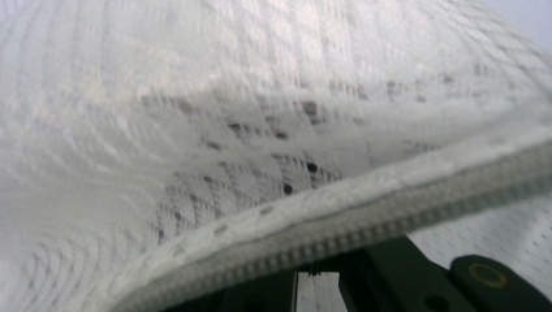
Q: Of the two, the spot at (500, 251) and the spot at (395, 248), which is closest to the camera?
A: the spot at (395, 248)
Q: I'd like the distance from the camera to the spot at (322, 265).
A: about 6.9 centimetres
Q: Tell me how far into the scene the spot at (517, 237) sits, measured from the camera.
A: about 10.5 centimetres
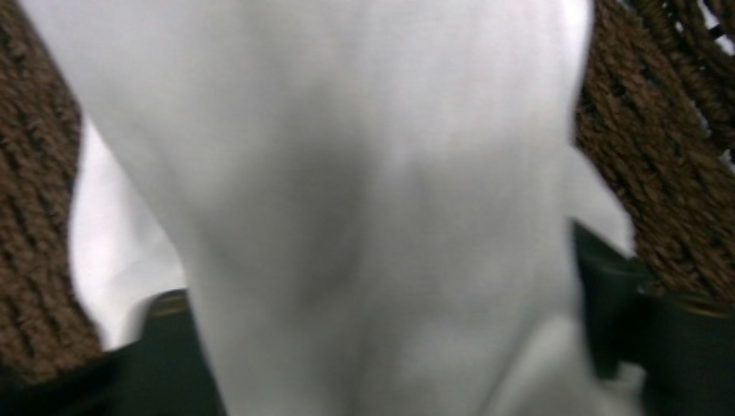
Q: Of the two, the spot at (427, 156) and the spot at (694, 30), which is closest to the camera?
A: the spot at (427, 156)
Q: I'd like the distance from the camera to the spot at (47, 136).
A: about 12.1 centimetres
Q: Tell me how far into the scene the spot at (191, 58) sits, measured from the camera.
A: about 8.6 centimetres
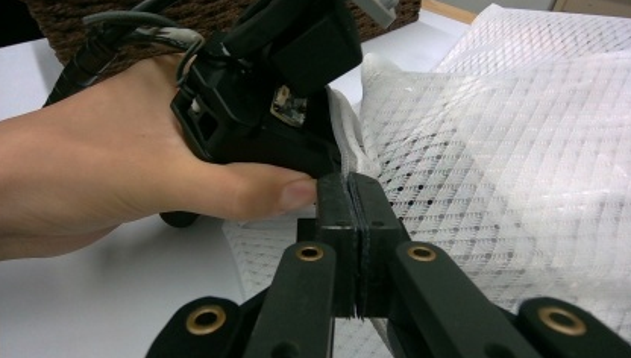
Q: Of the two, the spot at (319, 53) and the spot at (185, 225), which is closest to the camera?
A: the spot at (319, 53)
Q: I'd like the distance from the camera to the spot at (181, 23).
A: about 24.9 centimetres
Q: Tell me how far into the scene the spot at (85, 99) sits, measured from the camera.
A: about 13.3 centimetres
